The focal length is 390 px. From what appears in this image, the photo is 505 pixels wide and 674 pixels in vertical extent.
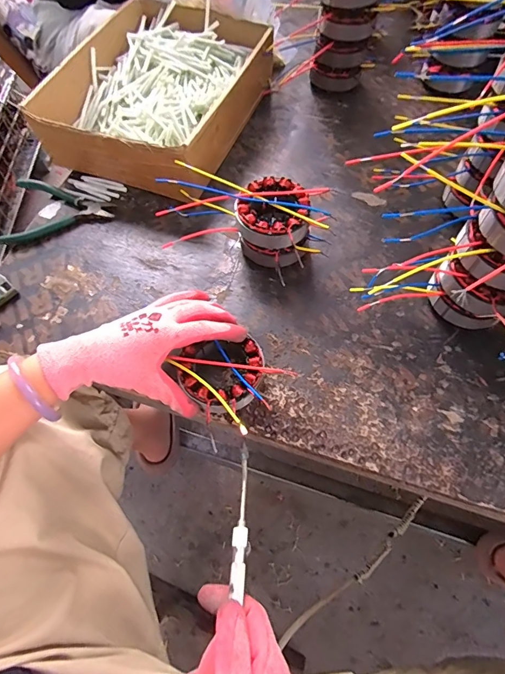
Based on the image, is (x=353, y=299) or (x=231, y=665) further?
(x=353, y=299)

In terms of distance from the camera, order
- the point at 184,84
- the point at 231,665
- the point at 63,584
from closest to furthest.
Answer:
1. the point at 231,665
2. the point at 63,584
3. the point at 184,84

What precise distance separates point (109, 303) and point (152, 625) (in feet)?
1.214

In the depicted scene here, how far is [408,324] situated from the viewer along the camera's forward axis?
44.8 centimetres

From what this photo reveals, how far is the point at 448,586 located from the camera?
0.783 m

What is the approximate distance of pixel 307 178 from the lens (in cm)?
56.4

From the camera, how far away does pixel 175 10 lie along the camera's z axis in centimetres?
60.8

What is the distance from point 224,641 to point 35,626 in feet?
0.688

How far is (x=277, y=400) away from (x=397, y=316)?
0.574ft

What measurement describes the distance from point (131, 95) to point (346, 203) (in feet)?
1.176

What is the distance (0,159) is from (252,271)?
1.028 meters

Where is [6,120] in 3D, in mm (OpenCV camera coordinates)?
(-713, -628, 1128)

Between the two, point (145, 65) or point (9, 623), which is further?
point (145, 65)

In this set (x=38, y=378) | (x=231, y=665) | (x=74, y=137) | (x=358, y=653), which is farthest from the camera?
(x=358, y=653)

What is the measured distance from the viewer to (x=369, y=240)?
0.505 metres

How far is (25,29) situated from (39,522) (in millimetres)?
1090

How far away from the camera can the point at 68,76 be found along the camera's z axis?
542 mm

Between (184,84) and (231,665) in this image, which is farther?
(184,84)

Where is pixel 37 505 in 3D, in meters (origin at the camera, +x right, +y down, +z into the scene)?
(-0.202, 0.158, 0.371)

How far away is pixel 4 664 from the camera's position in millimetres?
335

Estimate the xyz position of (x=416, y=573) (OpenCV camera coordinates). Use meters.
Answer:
(0.337, 0.485, 0.800)

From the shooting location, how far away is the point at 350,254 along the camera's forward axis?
1.631ft

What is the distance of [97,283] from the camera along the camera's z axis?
1.588ft
